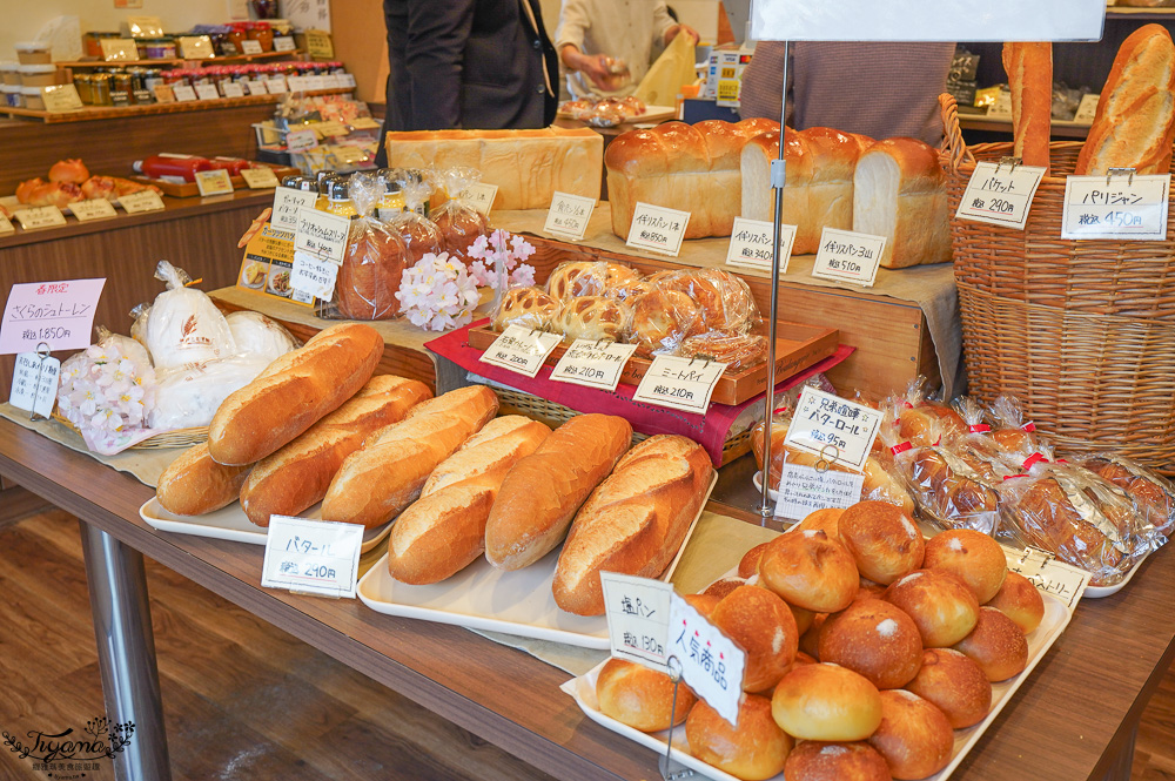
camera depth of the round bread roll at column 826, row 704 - 4 feet
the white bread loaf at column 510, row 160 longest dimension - 1 foot
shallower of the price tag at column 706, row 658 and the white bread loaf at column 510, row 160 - the price tag
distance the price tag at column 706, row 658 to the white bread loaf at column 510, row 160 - 4 feet
